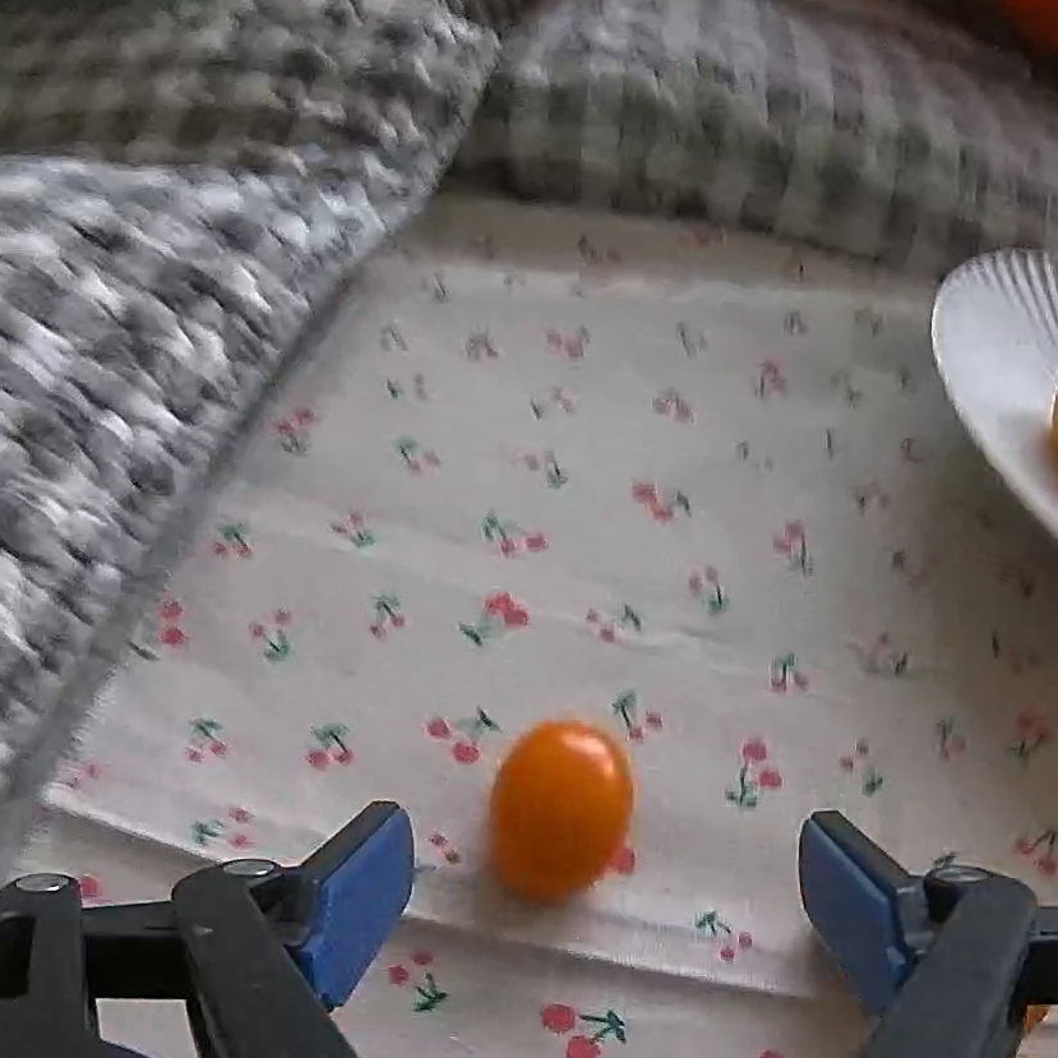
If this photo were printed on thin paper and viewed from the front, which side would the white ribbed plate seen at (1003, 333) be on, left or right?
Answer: Right
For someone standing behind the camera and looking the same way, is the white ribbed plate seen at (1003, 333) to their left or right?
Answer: Right
